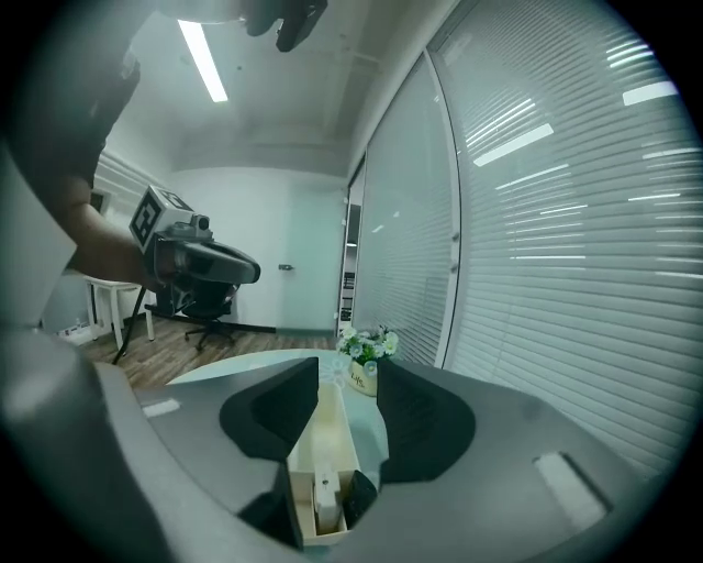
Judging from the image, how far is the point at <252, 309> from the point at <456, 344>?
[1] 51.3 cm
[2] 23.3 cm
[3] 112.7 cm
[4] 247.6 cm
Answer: 4
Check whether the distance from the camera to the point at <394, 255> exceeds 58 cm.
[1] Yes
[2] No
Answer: 1
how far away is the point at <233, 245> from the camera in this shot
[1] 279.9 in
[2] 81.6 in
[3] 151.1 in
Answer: 2
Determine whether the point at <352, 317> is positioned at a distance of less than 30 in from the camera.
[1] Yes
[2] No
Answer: 2
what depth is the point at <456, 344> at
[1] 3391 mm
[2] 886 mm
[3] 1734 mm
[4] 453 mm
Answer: 4
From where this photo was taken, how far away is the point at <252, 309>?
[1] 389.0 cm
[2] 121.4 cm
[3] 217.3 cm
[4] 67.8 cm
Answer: 3
